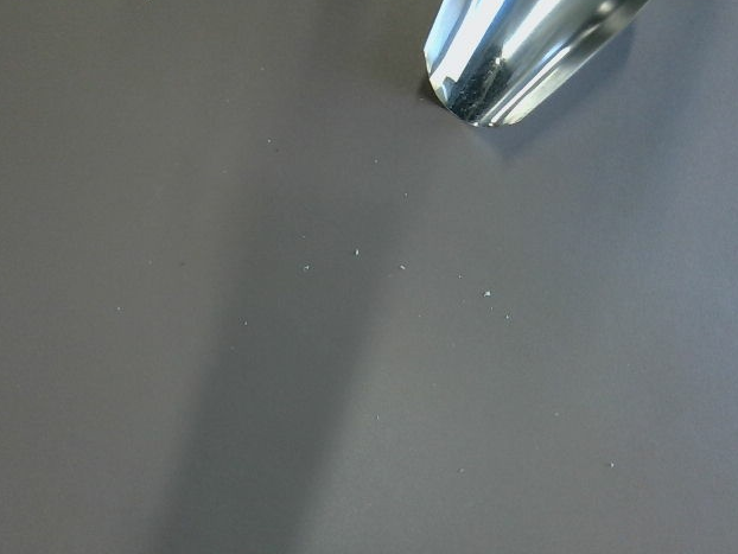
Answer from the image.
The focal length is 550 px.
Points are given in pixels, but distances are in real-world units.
> Length of the straight line joining the spot at pixel (400,483) and the spot at pixel (311,250)? Reply in plain English.
The 3D distance between the spot at pixel (400,483) and the spot at pixel (311,250) comes to 15.1 centimetres.
> Depth of the spot at pixel (38,154) from the viewer? Reply in plain English.
The depth at the spot at pixel (38,154) is 35.1 centimetres.
> how far away is the spot at pixel (400,483) from the camera in this shot
Reply in plain English.
The distance between the lens and the spot at pixel (400,483) is 33.2 centimetres.
> What depth does the camera see the spot at pixel (77,418) at? Reply in plain English.
The depth of the spot at pixel (77,418) is 35.4 centimetres.
> distance camera the spot at pixel (444,86)
Reply in plain English.
Relative to the camera, the spot at pixel (444,86) sits at a depth of 30.7 centimetres.
> What distance is the spot at pixel (558,466) from the camera at? Reply in plain English.
The depth at the spot at pixel (558,466) is 32.1 centimetres.
> Is the spot at pixel (640,365) more distant from the camera than 10 centimetres?
yes
